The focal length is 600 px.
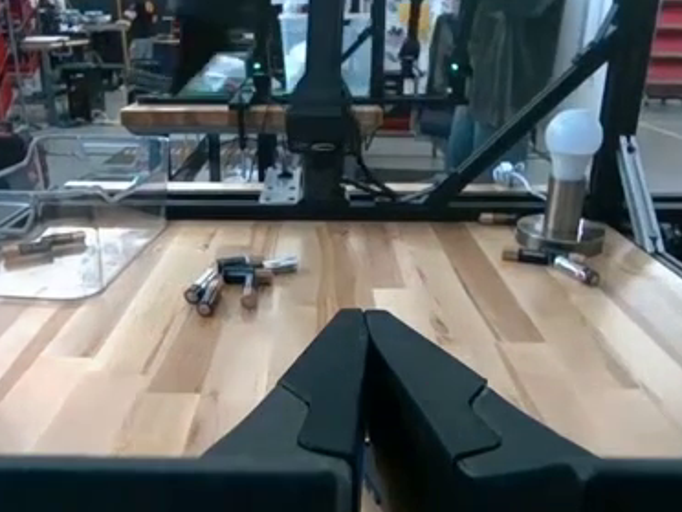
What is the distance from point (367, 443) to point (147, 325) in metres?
0.447

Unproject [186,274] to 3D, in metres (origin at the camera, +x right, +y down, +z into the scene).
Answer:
(-0.160, 0.019, 0.606)

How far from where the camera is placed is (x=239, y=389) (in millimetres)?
421

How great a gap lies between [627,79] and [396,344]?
744 millimetres

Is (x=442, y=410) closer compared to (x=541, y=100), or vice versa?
(x=442, y=410)

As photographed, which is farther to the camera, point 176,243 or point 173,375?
point 176,243

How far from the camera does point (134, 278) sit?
0.593 metres

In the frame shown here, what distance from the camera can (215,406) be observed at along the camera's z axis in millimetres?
404

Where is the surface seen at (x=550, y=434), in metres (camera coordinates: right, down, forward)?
(0.022, 0.019, 0.065)

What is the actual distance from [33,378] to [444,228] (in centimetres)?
49.5

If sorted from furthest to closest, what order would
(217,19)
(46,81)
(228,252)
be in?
1. (46,81)
2. (228,252)
3. (217,19)

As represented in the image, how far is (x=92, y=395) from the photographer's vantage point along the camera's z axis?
1.347ft

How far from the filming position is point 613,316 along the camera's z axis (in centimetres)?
53.7

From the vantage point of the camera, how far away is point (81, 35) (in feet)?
14.564

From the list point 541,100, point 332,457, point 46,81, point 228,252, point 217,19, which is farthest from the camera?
point 46,81

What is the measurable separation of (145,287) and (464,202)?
42.3 cm

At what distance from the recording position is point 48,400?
0.402 meters

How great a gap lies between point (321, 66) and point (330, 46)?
26 millimetres

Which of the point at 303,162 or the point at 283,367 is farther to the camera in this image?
the point at 303,162

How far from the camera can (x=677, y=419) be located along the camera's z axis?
40.2cm

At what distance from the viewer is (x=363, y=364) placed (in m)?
0.083

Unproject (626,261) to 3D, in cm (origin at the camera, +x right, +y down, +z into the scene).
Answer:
(31.0, 0.5, 65.8)

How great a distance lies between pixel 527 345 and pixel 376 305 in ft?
0.443
